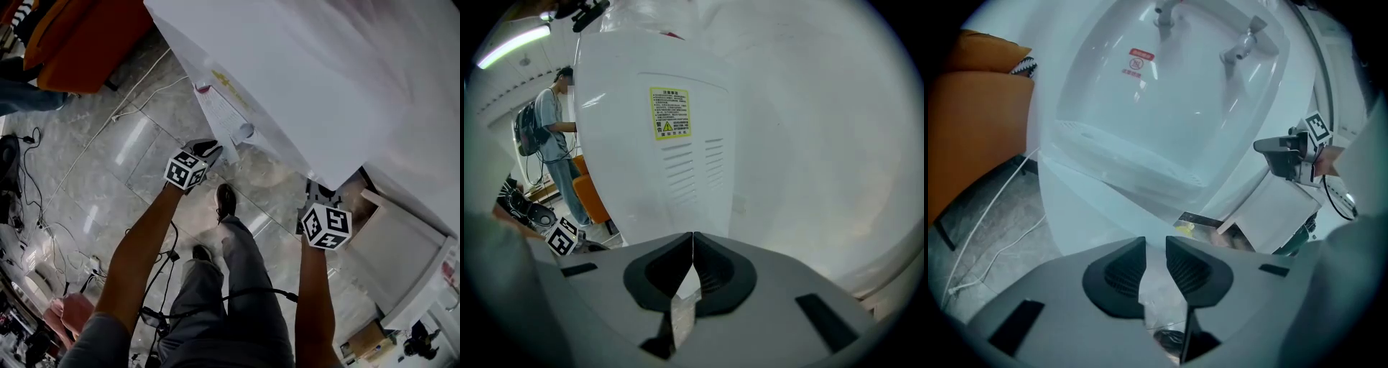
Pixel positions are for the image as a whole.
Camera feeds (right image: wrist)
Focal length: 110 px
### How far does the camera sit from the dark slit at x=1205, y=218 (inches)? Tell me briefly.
Roughly 32 inches.

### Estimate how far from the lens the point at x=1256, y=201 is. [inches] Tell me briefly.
Looks like 27 inches.

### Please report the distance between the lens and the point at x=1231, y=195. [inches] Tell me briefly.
The point at x=1231, y=195 sits about 29 inches away.

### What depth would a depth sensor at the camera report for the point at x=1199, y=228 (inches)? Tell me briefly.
31 inches.

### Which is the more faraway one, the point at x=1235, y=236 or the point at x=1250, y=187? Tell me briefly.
The point at x=1235, y=236 is the more distant one.

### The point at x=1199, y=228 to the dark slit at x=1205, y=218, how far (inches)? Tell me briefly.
About 4 inches apart.

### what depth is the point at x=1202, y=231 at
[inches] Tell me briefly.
That's 31 inches.

